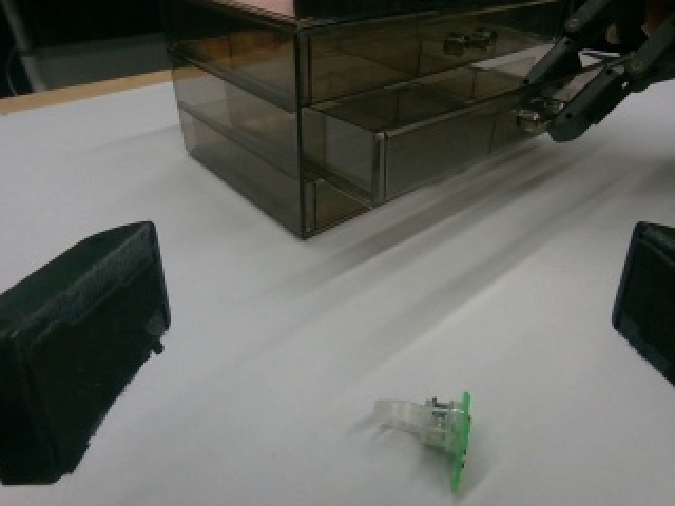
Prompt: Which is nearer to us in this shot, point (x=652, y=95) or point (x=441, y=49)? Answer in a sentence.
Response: Point (x=441, y=49) is closest.

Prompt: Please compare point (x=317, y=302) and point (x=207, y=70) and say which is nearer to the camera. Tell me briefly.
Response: point (x=317, y=302)

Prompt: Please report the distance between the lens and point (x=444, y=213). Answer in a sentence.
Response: Its depth is about 270 millimetres.

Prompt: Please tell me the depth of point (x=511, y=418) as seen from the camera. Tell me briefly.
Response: Approximately 163 millimetres.

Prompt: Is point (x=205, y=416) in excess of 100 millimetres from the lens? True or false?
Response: True.

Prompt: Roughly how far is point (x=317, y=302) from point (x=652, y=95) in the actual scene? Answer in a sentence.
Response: It's about 457 millimetres.

